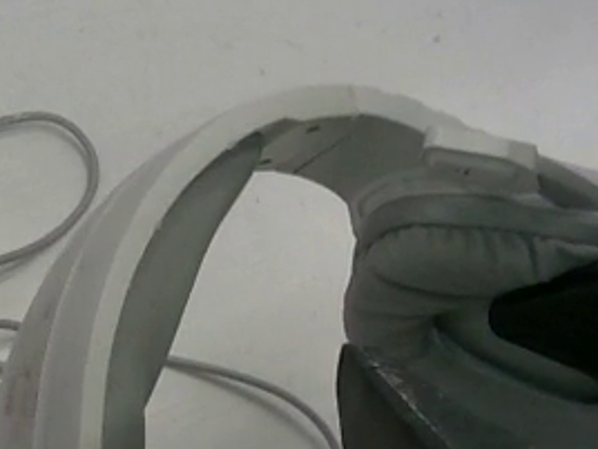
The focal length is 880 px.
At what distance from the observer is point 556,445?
269 millimetres

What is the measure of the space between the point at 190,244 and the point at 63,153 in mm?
217

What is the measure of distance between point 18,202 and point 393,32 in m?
0.260

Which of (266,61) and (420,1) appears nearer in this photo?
(266,61)

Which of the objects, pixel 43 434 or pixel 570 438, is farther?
pixel 570 438

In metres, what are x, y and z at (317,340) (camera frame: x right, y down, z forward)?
(0.008, 0.053, 0.403)

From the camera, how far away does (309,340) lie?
40.1 centimetres

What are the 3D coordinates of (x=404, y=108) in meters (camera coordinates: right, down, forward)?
(0.026, -0.029, 0.232)

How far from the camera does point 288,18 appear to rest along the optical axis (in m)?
0.502

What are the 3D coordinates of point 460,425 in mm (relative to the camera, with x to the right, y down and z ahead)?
(19, 24, 107)

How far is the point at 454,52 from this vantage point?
54.6 cm

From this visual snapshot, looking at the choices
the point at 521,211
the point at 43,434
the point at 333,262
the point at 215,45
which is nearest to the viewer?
the point at 43,434

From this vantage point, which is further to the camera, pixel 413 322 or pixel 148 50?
pixel 148 50

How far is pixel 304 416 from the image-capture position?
381 millimetres

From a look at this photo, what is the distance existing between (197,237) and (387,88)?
32.6 centimetres

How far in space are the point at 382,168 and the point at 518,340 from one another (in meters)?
0.064

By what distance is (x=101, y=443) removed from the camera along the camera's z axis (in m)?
0.165

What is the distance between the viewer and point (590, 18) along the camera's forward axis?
62.5cm

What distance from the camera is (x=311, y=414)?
37.7 centimetres

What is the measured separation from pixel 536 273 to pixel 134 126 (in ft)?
0.779

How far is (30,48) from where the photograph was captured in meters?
0.416

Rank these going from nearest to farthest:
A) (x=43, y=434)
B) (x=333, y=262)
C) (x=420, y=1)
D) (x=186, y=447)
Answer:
(x=43, y=434)
(x=186, y=447)
(x=333, y=262)
(x=420, y=1)
